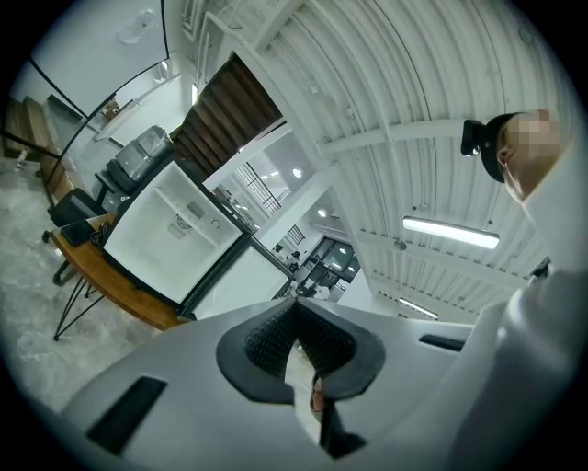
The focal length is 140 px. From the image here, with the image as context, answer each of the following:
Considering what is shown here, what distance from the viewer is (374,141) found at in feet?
3.741

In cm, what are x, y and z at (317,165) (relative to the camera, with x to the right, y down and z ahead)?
(34.0, -97.3, 187.3)

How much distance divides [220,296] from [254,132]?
2.419 metres

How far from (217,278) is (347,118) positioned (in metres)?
1.900

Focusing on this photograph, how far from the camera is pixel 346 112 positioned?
120.6 centimetres

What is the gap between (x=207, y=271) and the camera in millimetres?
487

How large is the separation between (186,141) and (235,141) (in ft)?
3.743

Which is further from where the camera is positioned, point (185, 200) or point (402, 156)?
point (402, 156)

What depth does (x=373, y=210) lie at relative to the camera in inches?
82.56

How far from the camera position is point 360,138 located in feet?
4.056

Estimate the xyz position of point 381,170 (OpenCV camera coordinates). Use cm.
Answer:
(110.5, -77.9, 149.3)

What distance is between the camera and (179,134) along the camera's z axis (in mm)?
1912

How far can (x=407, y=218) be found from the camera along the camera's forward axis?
1379 mm

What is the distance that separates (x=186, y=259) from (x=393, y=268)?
3.685m

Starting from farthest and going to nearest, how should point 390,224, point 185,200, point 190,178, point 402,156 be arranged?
point 390,224 > point 402,156 > point 185,200 > point 190,178

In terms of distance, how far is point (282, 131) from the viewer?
1586 millimetres
